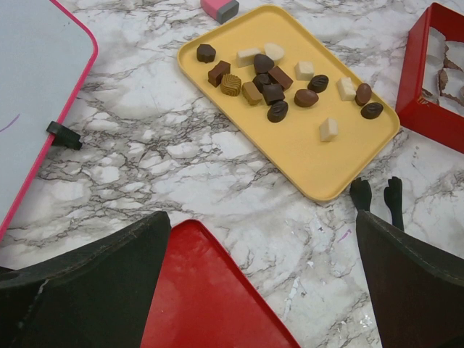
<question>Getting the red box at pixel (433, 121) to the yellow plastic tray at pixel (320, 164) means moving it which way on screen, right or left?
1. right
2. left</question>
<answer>2</answer>
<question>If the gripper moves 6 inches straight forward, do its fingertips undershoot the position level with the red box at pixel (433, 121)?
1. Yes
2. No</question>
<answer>1</answer>
